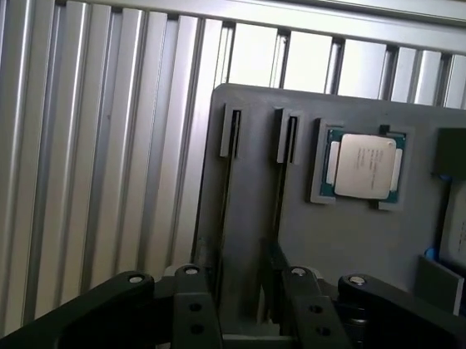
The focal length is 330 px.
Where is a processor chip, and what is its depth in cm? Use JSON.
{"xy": [365, 172], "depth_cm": 21.8}
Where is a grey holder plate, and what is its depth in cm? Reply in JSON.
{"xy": [343, 237], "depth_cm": 23.4}
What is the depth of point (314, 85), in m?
0.24
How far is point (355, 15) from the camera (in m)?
0.24
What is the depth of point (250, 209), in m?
0.23
